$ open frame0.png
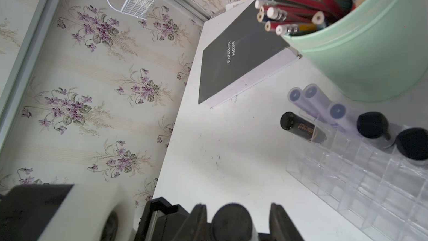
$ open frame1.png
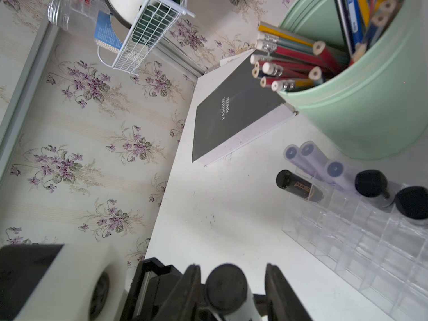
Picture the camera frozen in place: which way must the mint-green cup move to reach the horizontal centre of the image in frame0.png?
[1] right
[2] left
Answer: 2
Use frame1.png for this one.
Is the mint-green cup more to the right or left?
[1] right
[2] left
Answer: 1
